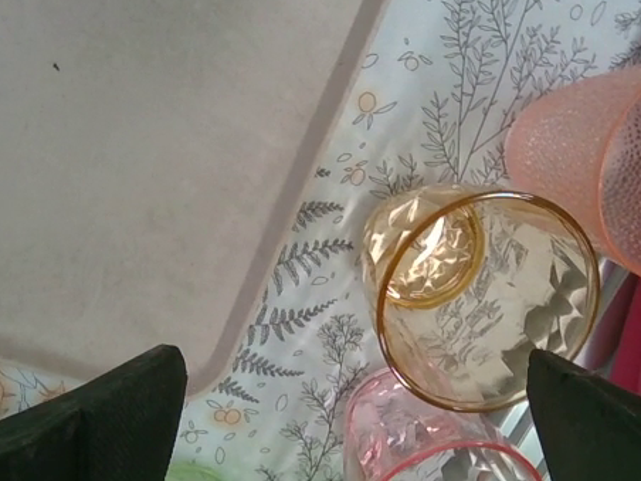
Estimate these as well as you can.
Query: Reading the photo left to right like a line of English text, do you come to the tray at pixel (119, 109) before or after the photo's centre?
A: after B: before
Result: B: before
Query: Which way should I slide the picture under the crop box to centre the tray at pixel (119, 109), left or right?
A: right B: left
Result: A: right
